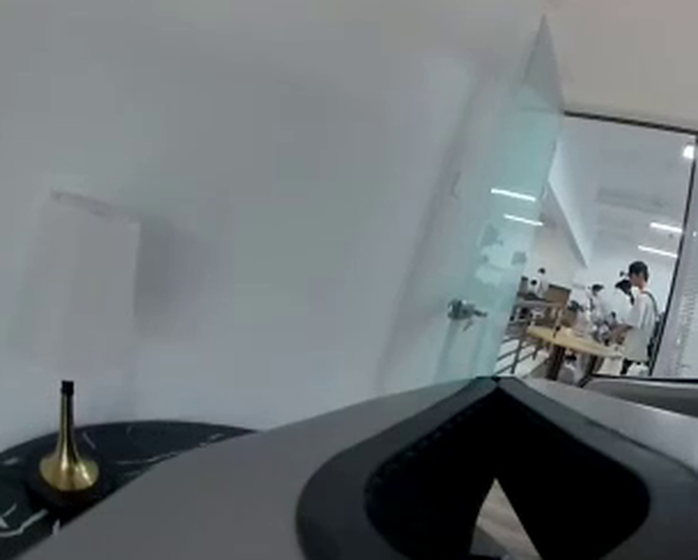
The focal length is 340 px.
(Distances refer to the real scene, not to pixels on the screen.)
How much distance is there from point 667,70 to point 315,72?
7.254ft

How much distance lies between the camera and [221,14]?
1.624ft

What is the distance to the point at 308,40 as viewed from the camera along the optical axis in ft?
2.023

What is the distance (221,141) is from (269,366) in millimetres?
493

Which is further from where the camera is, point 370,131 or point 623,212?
point 623,212

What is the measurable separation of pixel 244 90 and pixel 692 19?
107.19 inches

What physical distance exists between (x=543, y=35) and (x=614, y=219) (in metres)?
1.382

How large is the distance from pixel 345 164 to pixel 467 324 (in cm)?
82.8

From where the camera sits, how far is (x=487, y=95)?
1113 mm

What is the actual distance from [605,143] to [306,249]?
6.736ft

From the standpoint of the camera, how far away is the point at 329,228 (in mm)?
851

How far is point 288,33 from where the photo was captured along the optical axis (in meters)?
0.584

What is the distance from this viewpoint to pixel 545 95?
1394mm

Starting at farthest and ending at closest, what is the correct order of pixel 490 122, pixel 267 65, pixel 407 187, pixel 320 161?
pixel 490 122 → pixel 407 187 → pixel 320 161 → pixel 267 65

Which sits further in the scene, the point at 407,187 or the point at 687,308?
the point at 687,308

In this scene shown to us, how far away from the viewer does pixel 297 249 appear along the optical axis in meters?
0.805

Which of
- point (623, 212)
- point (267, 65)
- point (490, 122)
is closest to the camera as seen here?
point (267, 65)

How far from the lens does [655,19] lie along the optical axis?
4.034 feet

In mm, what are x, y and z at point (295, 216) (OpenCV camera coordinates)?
(-118, -132, 772)

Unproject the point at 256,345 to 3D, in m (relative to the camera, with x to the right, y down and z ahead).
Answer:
(-0.202, 0.141, 0.806)

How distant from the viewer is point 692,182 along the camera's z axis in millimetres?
1195

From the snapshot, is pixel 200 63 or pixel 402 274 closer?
pixel 200 63

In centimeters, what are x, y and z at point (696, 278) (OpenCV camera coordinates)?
(175.4, 9.4, 120.2)
